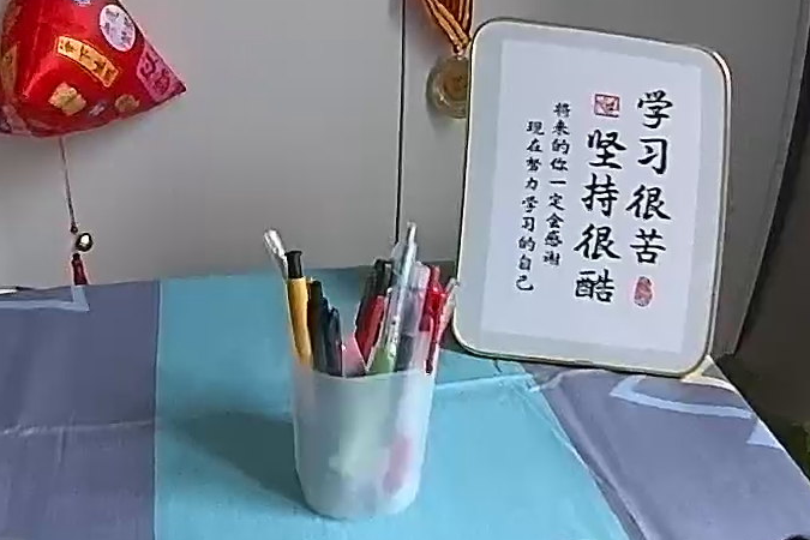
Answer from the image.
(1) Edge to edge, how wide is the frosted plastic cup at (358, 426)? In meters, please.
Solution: 0.068
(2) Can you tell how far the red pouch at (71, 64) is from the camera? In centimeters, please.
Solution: 56.8
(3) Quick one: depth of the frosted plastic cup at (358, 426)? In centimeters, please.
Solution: 35.1
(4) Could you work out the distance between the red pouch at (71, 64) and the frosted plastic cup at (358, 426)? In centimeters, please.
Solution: 42.0
